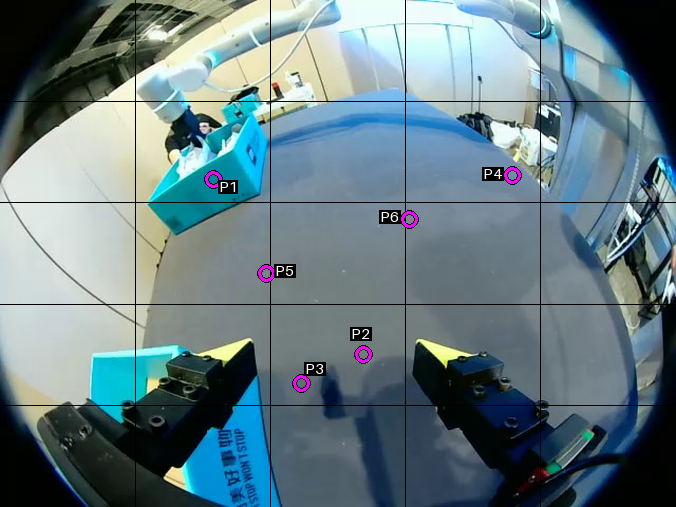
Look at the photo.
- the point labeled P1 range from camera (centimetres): 44.3
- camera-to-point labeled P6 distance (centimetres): 35.7
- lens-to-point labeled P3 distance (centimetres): 25.0
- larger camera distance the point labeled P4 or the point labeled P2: point labeled P4
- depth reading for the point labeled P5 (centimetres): 36.5
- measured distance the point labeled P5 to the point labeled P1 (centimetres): 28.1
